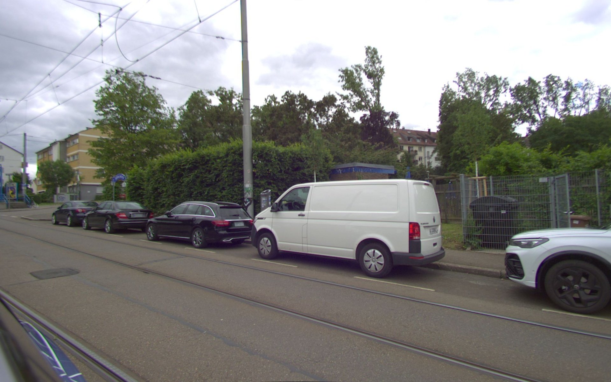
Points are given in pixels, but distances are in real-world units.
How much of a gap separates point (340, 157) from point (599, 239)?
69.5 feet

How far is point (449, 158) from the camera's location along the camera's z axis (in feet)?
201

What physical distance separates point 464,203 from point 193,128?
44.4 meters

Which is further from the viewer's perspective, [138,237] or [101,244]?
[138,237]

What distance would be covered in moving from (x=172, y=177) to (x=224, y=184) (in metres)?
4.87

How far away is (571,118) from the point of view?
55580mm

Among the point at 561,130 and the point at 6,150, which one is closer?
the point at 561,130

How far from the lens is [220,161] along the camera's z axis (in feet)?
50.7

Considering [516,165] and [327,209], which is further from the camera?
[516,165]

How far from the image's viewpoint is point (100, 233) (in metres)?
12.5

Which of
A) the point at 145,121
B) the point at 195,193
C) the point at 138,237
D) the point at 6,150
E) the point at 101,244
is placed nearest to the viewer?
the point at 101,244

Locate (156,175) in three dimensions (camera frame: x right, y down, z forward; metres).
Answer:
(-8.86, -0.87, 19.51)

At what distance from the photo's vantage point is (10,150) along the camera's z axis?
78.3 metres

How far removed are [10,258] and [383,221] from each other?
8680mm

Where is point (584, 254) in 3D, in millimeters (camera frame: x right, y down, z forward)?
(3856, 858, 4314)

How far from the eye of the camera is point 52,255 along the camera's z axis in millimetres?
7807

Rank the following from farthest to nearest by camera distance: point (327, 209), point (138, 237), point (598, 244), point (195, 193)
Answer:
1. point (195, 193)
2. point (138, 237)
3. point (327, 209)
4. point (598, 244)

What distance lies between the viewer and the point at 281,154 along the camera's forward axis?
48.1ft

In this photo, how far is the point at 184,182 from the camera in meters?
17.3

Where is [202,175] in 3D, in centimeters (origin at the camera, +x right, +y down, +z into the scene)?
(-498, -70, 1615)

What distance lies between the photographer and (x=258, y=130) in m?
51.4

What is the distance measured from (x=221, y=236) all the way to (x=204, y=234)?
0.63 m

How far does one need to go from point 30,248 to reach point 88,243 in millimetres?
1342
